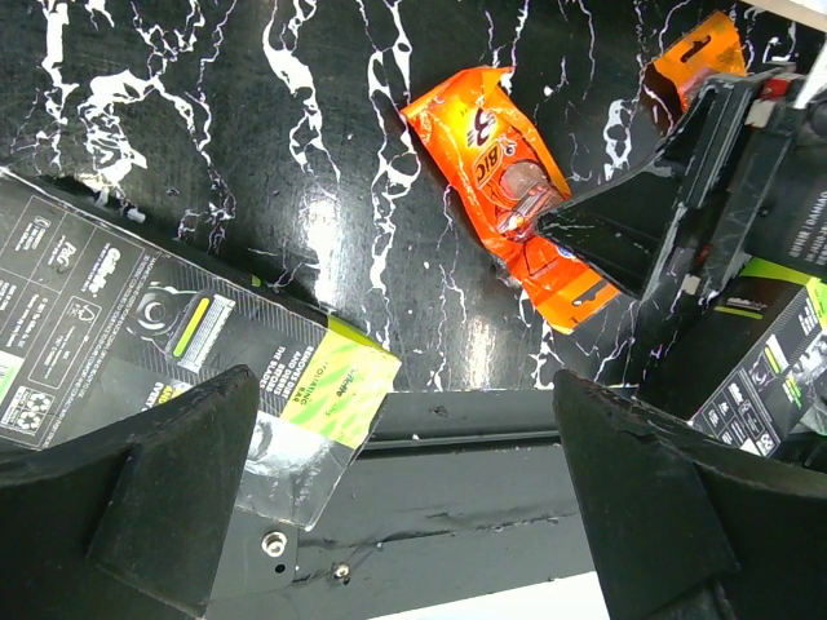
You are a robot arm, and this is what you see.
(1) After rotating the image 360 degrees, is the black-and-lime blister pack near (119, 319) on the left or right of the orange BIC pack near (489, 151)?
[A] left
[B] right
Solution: [A]
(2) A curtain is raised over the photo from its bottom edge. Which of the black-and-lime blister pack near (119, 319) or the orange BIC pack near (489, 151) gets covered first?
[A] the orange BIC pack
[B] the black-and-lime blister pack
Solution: [B]
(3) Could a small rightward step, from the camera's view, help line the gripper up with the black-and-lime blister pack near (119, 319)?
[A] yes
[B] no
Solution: [B]
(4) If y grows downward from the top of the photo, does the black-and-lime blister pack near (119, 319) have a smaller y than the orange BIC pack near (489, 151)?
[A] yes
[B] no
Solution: [B]
